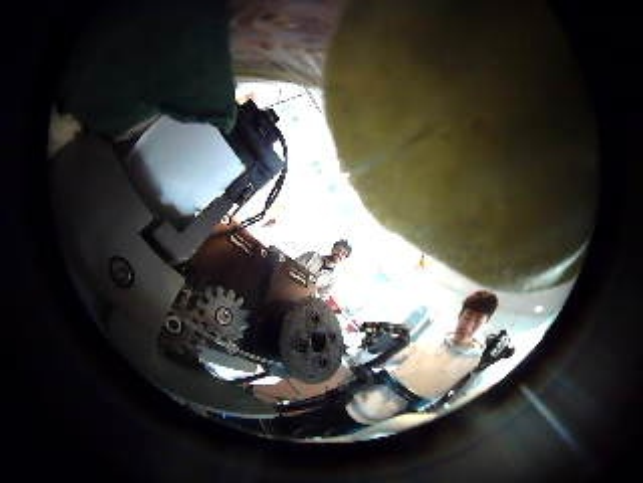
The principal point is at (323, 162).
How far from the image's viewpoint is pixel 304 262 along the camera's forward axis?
117.3 centimetres
